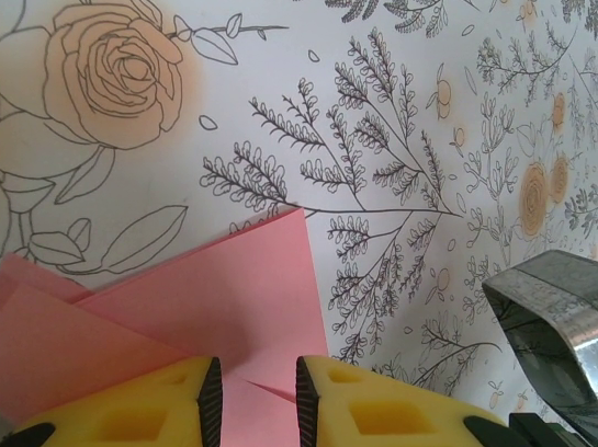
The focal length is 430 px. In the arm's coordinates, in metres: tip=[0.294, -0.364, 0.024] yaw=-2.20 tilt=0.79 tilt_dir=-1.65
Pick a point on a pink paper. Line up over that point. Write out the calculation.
Pink paper: pixel (45, 354)
Where the gripper would land: (235, 362)
Offset right in the image ≈ -0.040 m
Offset up in the image ≈ 0.013 m
Image right, in the arm's axes = (cos(yaw), sin(yaw)) = (cos(-2.20), sin(-2.20)) = (-0.589, -0.808)
Image up, in the arm's axes = (-sin(yaw), cos(yaw)) = (0.808, -0.589)
Move = offset right · image right + offset up · image up = -0.040 · (-0.589, -0.808) + 0.013 · (0.808, -0.589) = (0.034, 0.025) m
New position = tip + move = (0.294, -0.364) + (0.034, 0.025) = (0.328, -0.339) m
Distance to move = √(0.034² + 0.025²) = 0.042 m
Lined up to begin with (within 0.02 m)? 0.042 ≥ 0.02, so no
